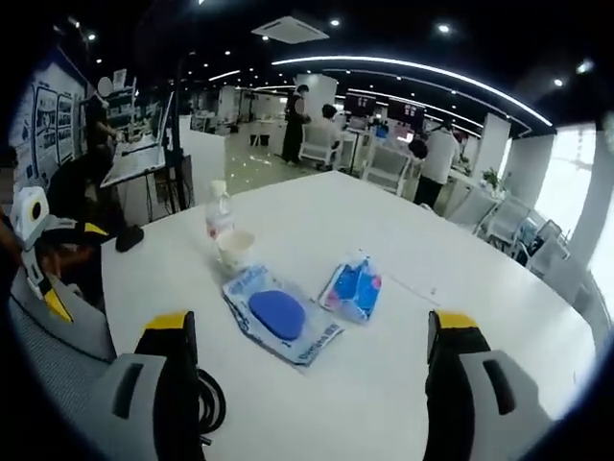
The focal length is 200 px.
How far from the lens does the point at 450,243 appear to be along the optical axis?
0.645 m

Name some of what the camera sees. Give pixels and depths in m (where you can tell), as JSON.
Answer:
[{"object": "large packet", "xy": [280, 315], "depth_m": 0.322}, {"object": "grey mesh chair", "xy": [58, 355]}, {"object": "cable", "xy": [206, 403]}, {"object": "table", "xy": [413, 250], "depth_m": 0.572}]

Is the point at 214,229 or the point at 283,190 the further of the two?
the point at 283,190

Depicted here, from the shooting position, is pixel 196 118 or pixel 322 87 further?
pixel 322 87

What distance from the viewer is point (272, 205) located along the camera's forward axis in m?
0.688

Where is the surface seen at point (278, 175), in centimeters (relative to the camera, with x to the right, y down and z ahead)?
(-52.4, -84.1, 323.9)

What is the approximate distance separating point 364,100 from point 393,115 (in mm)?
665

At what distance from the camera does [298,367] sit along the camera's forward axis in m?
0.257

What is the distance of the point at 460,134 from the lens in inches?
159.51

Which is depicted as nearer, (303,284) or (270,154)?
(303,284)

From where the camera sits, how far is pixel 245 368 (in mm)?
239

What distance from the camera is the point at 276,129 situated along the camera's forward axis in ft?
14.261

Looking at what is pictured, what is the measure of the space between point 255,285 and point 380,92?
21.003 ft

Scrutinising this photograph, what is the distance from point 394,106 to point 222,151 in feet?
8.495

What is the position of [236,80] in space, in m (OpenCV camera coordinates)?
(-2.195, -4.331, 4.569)

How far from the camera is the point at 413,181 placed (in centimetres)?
262.2

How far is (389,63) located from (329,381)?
5.561m

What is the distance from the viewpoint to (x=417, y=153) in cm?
196.3
